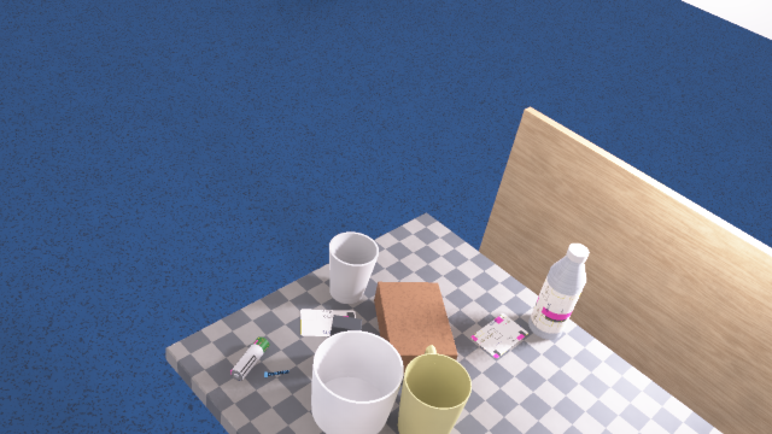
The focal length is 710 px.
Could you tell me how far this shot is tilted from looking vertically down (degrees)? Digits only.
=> 51
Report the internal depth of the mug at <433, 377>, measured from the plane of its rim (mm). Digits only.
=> 101
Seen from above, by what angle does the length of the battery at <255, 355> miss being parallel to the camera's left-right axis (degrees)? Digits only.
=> 66
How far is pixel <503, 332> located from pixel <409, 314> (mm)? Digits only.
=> 169
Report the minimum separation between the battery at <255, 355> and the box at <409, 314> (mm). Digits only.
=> 169
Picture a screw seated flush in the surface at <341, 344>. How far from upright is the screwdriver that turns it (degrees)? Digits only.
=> 88
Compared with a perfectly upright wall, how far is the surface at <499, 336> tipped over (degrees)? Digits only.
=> 90
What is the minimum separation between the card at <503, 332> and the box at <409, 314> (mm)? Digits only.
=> 47
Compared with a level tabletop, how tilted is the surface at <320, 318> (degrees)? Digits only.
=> 0
